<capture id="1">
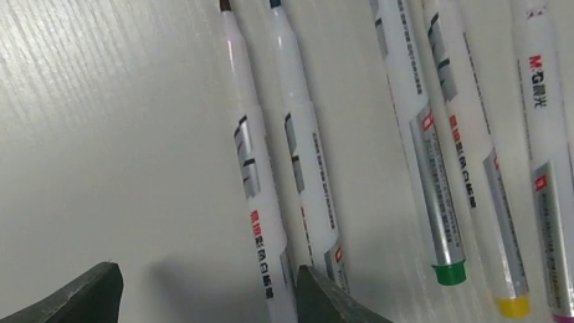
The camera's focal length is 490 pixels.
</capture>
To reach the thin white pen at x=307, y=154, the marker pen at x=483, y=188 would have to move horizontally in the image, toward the left.
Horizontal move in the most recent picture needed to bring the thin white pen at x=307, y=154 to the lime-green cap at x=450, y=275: right.
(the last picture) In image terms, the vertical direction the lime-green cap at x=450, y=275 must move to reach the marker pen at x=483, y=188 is up.
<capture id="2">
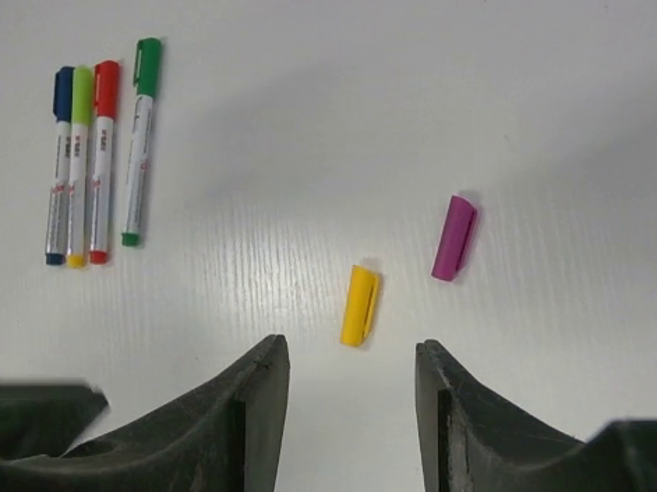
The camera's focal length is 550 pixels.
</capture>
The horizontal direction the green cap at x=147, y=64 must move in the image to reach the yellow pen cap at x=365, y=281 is right.
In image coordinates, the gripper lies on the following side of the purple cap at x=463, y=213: left.
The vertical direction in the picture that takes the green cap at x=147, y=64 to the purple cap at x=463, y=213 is down.
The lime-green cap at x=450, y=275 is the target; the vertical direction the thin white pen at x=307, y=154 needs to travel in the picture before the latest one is down.
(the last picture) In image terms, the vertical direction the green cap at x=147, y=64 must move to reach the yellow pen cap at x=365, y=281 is down.
